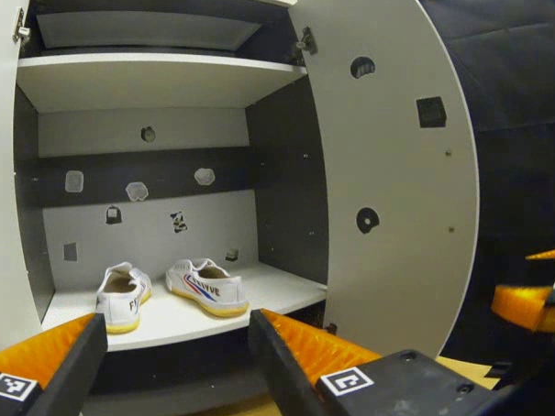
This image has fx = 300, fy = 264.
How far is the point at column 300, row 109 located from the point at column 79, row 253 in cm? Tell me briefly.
The distance is about 56.2 cm.

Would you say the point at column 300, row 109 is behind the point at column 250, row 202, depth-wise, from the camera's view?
Nope

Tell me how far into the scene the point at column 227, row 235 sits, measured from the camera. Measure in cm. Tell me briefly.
Roughly 69.3 cm.

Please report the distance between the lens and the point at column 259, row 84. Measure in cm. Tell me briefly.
About 53.2 cm from the camera.

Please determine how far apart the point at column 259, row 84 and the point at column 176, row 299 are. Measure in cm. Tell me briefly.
Close to 49.2 cm.

